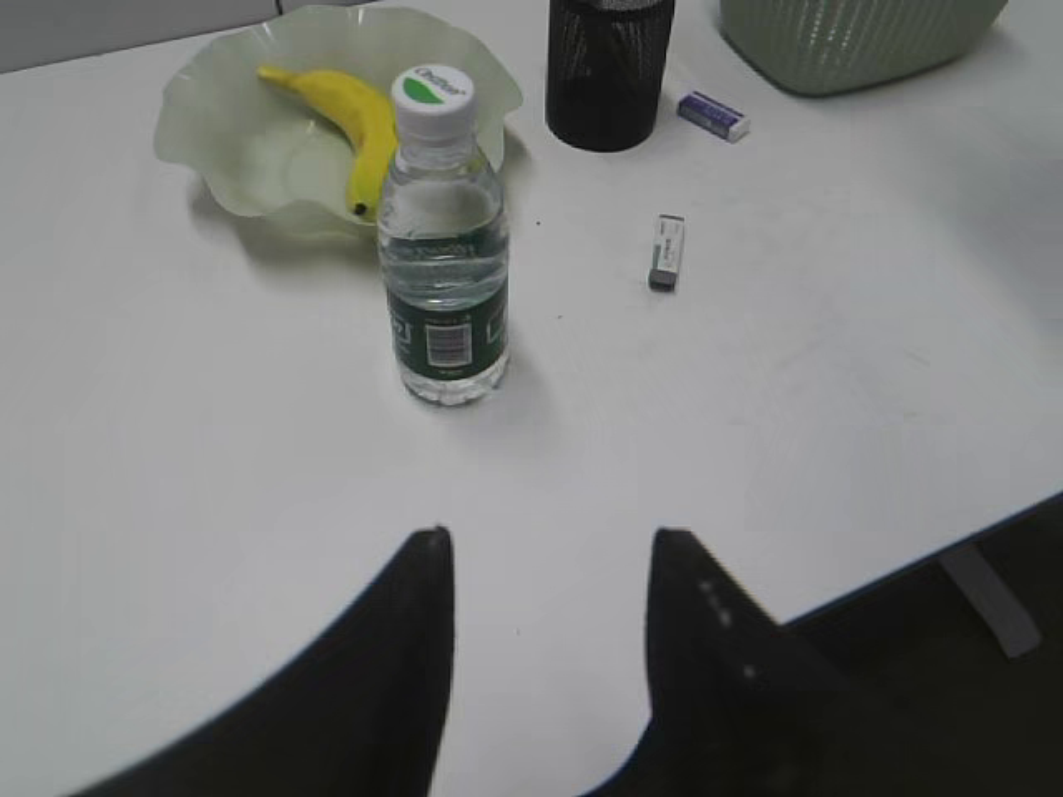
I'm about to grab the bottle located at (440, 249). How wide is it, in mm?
About 55 millimeters.
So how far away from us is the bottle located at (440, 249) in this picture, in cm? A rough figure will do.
About 34 centimeters.
